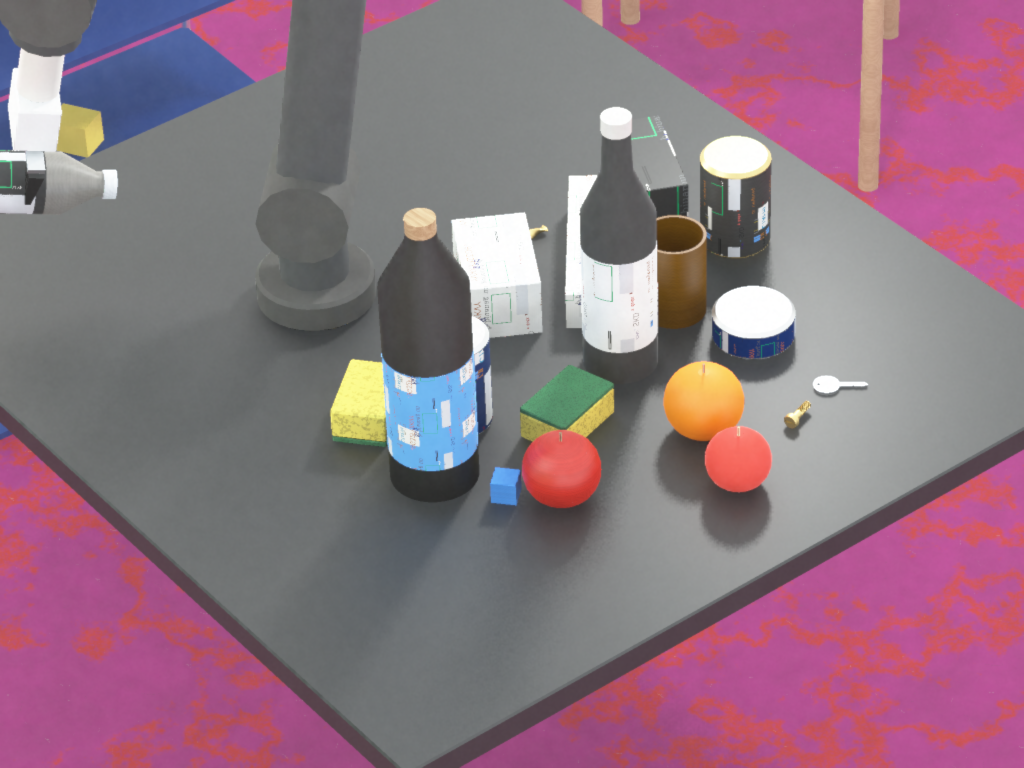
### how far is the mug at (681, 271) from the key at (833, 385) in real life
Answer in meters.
0.19

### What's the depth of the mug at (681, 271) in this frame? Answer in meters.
3.87

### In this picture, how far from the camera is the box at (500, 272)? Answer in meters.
3.90

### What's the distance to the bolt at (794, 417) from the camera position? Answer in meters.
3.78

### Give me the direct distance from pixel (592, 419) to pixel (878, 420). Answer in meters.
0.28

